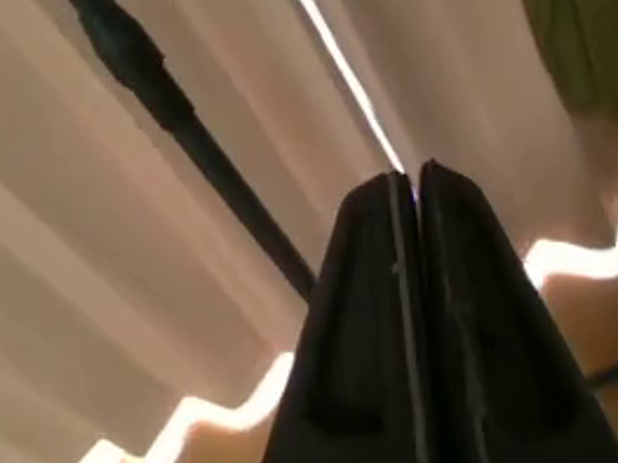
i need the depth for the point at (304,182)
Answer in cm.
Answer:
97.3 centimetres.
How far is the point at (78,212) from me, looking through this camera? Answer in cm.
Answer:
93.6 centimetres.
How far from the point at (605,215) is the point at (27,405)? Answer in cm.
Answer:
91.4 centimetres.
